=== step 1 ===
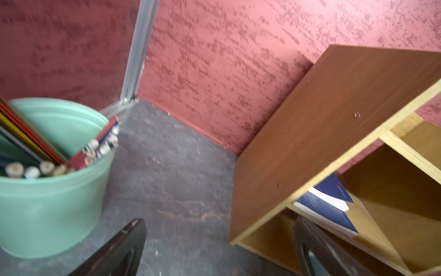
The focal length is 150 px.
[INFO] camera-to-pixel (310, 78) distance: 35.5 cm
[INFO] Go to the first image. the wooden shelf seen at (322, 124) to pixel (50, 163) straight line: 33.4 cm
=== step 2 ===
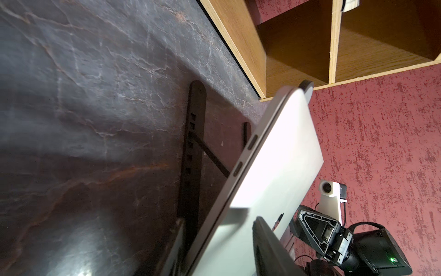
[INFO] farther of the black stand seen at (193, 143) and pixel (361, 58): pixel (361, 58)
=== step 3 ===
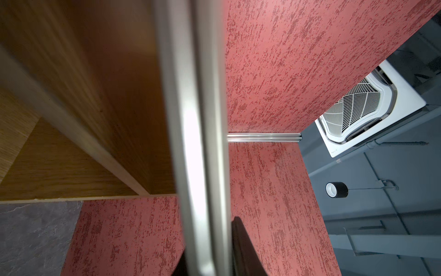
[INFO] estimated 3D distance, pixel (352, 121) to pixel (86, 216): 236.7 cm
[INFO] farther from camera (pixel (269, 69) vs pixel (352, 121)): pixel (352, 121)
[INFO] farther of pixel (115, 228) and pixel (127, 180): pixel (115, 228)
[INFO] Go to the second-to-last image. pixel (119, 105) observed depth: 12.3 cm
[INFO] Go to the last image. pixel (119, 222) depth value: 57.3 cm
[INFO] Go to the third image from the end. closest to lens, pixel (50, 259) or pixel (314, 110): pixel (50, 259)
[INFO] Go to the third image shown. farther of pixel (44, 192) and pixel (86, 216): pixel (86, 216)
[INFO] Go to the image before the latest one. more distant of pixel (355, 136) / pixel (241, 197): pixel (355, 136)
